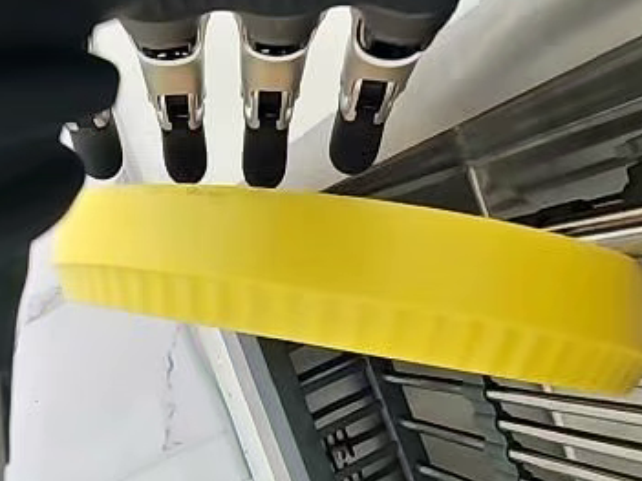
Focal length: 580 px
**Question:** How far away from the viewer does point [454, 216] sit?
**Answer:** 0.126 m

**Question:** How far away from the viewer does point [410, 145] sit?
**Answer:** 0.209 m

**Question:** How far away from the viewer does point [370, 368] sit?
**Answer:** 0.359 m

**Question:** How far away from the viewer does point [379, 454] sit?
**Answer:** 0.361 m

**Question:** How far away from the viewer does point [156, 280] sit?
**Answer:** 0.131 m

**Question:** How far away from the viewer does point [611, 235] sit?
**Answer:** 0.163 m

